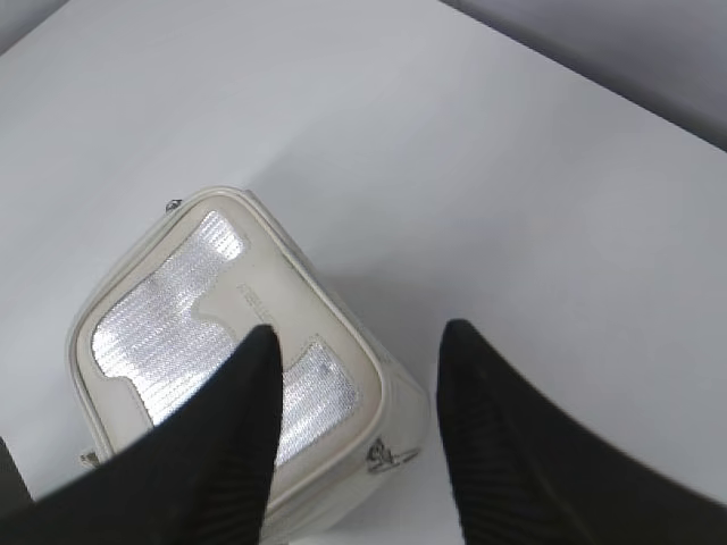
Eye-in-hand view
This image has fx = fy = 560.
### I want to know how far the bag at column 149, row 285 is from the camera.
31.6 centimeters.

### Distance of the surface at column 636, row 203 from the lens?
36.6 centimeters.

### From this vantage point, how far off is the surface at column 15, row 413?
43.9 centimeters.

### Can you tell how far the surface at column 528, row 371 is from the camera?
34.3 centimeters.

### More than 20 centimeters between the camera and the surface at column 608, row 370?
Yes.

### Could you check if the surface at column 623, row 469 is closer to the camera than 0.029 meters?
No.

